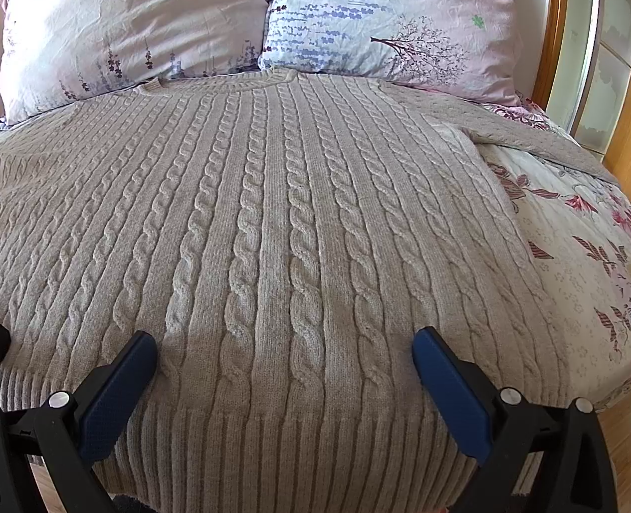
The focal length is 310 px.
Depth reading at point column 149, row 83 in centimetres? 34.5 centimeters.
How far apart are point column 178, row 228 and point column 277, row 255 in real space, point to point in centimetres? 5.5 centimeters.
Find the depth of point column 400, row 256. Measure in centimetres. 14.0 centimeters.
